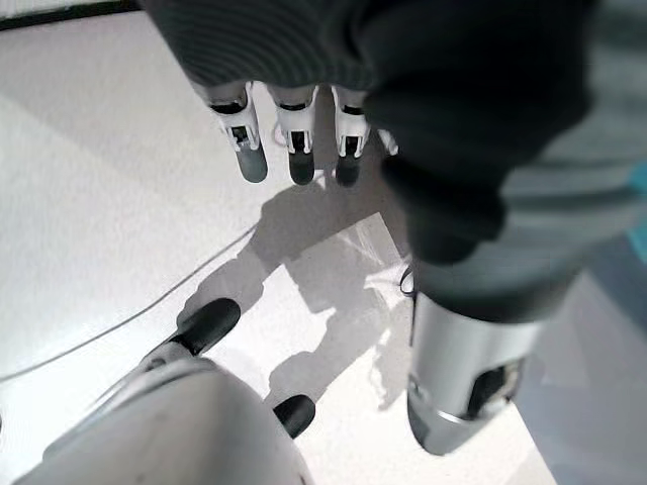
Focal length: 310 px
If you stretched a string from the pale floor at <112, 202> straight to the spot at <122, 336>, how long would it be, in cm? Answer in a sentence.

The distance of the pale floor at <112, 202> from the spot at <122, 336> is about 25.1 cm.

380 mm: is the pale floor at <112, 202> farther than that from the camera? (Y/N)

Y

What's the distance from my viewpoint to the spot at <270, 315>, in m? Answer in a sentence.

The estimated depth of the spot at <270, 315> from the camera is 0.672 m.

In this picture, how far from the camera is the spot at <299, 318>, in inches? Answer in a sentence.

Relative to the camera, the spot at <299, 318> sits at a depth of 27.2 in.

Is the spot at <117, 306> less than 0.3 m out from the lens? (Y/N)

N

